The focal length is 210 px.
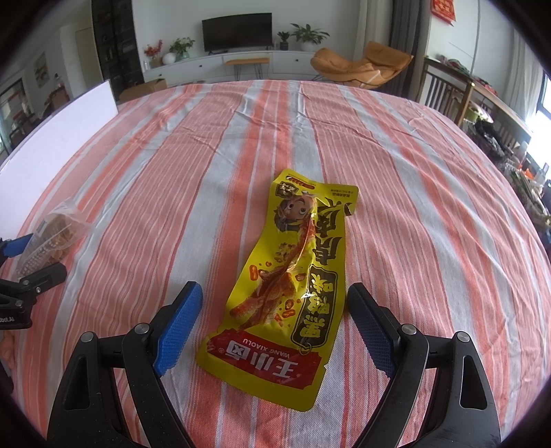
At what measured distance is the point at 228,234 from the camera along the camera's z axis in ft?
0.460

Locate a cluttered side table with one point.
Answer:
(482, 103)

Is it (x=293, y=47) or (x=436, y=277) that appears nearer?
(x=436, y=277)

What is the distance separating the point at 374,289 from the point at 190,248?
0.119 meters

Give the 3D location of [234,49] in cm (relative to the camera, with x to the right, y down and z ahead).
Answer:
(-46.2, -217.7, 186.3)

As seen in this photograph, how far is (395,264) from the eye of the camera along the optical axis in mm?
123

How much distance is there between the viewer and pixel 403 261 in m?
0.124

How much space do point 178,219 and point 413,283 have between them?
173mm

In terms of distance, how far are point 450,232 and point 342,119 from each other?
0.664 ft

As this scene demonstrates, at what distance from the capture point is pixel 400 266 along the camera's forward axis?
0.122 metres

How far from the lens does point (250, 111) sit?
26.8 centimetres

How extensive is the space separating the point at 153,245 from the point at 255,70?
256.9 centimetres

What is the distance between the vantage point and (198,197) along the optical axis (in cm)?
16.2

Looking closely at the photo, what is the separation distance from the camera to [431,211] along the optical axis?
15.1 centimetres

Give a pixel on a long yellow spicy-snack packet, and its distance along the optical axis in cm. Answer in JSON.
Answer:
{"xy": [293, 286], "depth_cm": 10.3}

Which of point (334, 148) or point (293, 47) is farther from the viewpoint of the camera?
point (293, 47)

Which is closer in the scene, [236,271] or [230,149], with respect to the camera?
[236,271]

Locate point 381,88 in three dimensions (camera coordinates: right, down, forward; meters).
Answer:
(1.075, -1.392, 1.556)

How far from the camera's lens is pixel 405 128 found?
255mm
